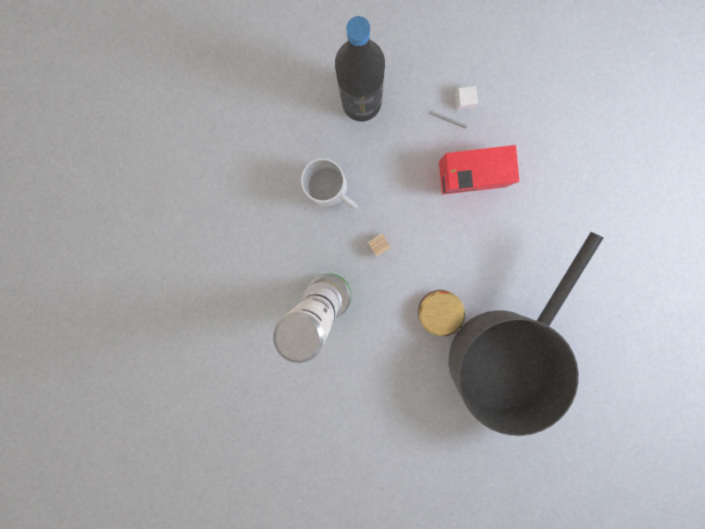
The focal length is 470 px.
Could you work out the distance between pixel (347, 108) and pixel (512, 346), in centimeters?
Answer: About 53.9 cm
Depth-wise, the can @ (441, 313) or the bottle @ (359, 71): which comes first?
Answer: The bottle
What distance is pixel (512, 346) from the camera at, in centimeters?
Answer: About 89.2 cm
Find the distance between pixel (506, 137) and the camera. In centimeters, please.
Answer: About 88.0 cm
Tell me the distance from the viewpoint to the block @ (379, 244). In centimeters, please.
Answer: About 86.5 cm
